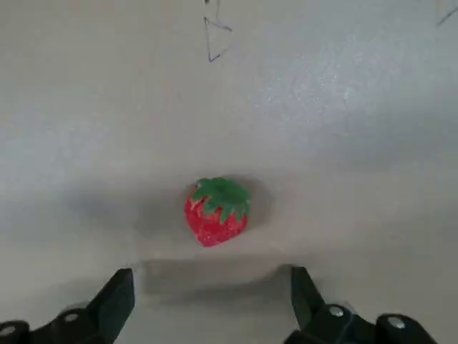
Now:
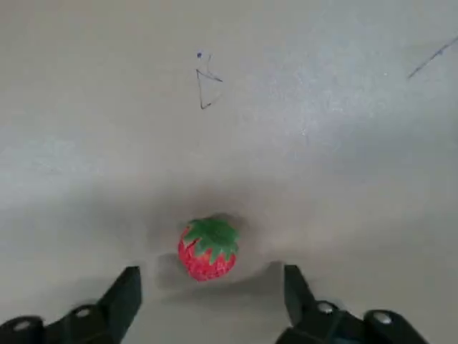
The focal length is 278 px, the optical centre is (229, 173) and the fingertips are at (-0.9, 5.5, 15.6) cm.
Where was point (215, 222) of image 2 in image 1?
[225, 181]
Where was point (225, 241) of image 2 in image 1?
[236, 200]
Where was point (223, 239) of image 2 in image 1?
[234, 198]
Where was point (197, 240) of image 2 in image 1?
[206, 198]
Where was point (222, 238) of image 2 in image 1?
[233, 196]
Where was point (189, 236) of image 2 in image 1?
[197, 195]
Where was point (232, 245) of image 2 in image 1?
[244, 205]
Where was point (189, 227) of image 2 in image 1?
[196, 186]
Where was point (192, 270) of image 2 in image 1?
[200, 233]
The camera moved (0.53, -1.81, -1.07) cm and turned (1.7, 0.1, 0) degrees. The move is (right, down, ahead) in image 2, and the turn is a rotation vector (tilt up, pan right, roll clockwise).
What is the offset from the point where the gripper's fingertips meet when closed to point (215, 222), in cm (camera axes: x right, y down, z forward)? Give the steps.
Same point in image 1: (225, 181)
Lens distortion: small
With the camera's turn undone = (225, 181) rotated by (-1.7, -0.1, 0) degrees = (225, 189)
Disparity in y = 189 - 222 = -33 px
Pixels from centre = 189 - 173 = 16 px
Depth = (focal length · move down - pixels from centre · move ahead) / disparity = (278 · (-1.81) - 16 · (-1.07)) / (-33) = (-503.18 - (-17.12)) / (-33) = -486.06 / (-33) = 14.7 cm
Right of the camera = (x - centre x) · depth / focal length = (215 - 229) · 14.7 / 278 = -0.7 cm
Down from the camera = (y - centre y) · depth / focal length = (222 - 173) · 14.7 / 278 = 2.6 cm
From the fingertips = (right, down, depth) - fingertips = (-0.7, 2.6, 14.7) - (-0.9, 5.5, 15.6) = (0.2, -2.9, -0.9) cm
Is that point where the fingertips would close? no
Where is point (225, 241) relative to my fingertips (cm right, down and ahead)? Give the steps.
Same point in image 1: (236, 200)
Lens distortion: small
With the camera's turn undone = (236, 200) rotated by (-1.7, -0.1, 0) degrees = (236, 208)
Disparity in y = 208 - 241 = -33 px
Pixels from centre = 208 - 173 = 35 px
Depth = (focal length · move down - pixels from centre · move ahead) / disparity = (278 · (-1.81) - 35 · (-1.07)) / (-33) = (-503.18 - (-37.45)) / (-33) = -465.73 / (-33) = 14.1 cm
Right of the camera = (x - centre x) · depth / focal length = (225 - 229) · 14.1 / 278 = -0.2 cm
Down from the camera = (y - centre y) · depth / focal length = (241 - 173) · 14.1 / 278 = 3.4 cm
From the fingertips = (right, down, depth) - fingertips = (-0.2, 3.4, 14.1) - (-0.9, 5.5, 15.6) = (0.7, -2.1, -1.5) cm
Is that point where the fingertips would close? no
